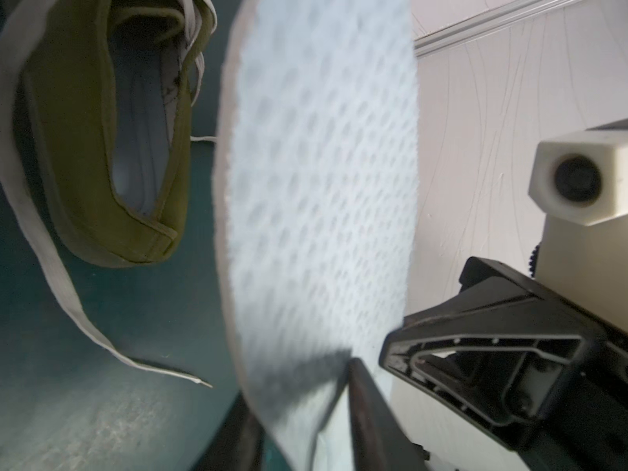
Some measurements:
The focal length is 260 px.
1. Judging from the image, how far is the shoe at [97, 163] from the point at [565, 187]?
21.7 cm.
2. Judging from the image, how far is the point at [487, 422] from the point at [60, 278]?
24.4 cm.
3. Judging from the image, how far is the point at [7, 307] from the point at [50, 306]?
1.8 cm.
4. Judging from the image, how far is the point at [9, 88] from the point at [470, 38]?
81.8 cm.
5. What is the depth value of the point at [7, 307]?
13.9 cm.
